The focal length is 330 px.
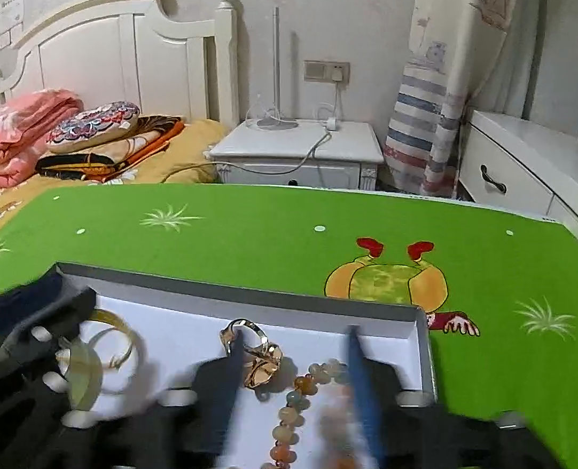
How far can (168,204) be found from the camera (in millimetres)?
372

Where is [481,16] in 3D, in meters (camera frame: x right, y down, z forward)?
(0.416, -0.492, 0.517)

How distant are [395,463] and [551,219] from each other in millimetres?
449

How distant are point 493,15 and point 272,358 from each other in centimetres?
81.3

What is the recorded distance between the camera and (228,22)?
1.039m

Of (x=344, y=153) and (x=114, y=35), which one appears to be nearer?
(x=344, y=153)

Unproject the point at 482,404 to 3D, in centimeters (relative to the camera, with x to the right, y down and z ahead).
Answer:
(11.9, 10.3, 15.8)

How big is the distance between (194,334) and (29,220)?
1.147ft

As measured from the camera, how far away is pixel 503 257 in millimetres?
280

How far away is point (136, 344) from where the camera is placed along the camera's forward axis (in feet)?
0.659

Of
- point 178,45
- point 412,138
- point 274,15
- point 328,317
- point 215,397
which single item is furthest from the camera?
point 178,45

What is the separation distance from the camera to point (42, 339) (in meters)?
0.098

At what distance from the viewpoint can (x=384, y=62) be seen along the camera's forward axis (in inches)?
43.25

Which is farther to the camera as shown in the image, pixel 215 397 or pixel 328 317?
pixel 328 317

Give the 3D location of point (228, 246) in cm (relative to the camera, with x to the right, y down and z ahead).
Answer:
(-5.6, 1.0, 30.0)

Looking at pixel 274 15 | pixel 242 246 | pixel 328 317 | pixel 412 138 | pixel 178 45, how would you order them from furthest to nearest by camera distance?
pixel 178 45
pixel 274 15
pixel 412 138
pixel 242 246
pixel 328 317

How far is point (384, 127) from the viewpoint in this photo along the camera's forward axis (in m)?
1.244

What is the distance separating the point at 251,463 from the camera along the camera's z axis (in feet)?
0.453

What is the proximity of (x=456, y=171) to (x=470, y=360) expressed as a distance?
0.716 metres

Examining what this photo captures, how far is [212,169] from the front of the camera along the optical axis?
0.995 metres

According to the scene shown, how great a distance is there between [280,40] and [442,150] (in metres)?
0.759

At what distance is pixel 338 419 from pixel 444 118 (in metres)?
0.763

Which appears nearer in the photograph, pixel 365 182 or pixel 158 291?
pixel 158 291
